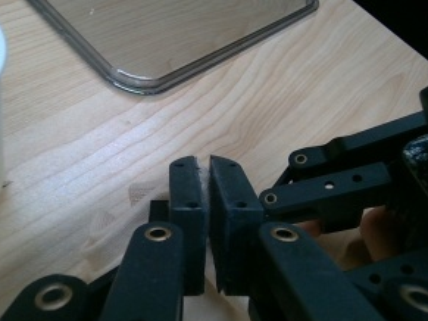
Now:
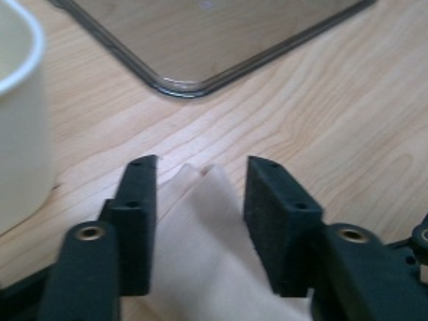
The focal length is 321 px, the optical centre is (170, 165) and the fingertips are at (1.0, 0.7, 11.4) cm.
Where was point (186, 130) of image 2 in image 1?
[140, 127]
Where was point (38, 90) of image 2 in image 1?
out of view
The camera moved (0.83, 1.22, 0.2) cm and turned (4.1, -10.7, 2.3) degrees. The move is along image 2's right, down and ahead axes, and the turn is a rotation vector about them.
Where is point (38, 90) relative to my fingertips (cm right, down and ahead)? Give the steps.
Same point in image 1: out of view, so can't triangulate
Estimated depth ≈ 9.6 cm
Right of the camera = (x - centre x) · depth / focal length = (38 - 170) · 9.6 / 321 = -3.9 cm
Down from the camera = (y - centre y) · depth / focal length = (90 - 165) · 9.6 / 321 = -2.2 cm
Offset = (right, down, depth) - fingertips = (-3.9, -2.2, 9.6) - (1.0, 0.7, 11.4) = (-4.9, -2.9, -1.8) cm
If I closed now, would that point be between the fingertips? no
